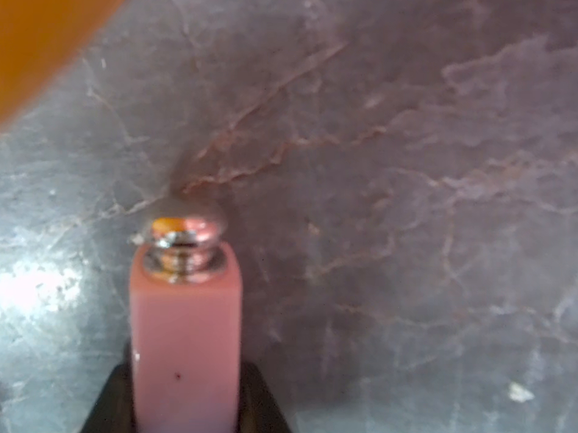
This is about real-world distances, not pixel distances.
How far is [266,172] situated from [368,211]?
24 millimetres

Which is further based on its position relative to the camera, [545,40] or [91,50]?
[545,40]

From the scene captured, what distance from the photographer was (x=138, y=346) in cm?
7.2

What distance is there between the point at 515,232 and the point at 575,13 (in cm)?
4.2

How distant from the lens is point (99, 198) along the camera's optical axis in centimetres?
8.2

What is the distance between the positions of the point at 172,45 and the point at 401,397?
9.3 cm

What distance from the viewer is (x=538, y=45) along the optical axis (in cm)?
9.3

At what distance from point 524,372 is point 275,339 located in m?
0.06

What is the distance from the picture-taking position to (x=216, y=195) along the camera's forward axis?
0.09 metres

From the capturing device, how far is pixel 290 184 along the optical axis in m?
0.09

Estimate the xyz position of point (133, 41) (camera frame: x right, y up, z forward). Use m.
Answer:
(-0.030, 0.032, 0.073)

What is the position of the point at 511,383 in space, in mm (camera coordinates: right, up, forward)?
(49, -35, 119)

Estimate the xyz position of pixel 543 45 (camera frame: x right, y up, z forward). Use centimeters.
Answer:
(4.8, 3.2, 9.3)

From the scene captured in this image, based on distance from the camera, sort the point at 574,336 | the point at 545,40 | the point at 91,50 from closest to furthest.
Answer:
1. the point at 91,50
2. the point at 545,40
3. the point at 574,336

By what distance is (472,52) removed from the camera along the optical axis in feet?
0.29

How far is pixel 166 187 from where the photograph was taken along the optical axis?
0.08 m

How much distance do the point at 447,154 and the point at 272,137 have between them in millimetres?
37

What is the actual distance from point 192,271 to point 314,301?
0.119ft

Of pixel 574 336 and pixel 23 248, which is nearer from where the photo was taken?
pixel 23 248

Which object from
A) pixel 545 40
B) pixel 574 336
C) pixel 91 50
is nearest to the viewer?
pixel 91 50

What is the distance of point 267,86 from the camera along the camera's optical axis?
8.3 cm

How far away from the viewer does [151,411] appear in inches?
2.98
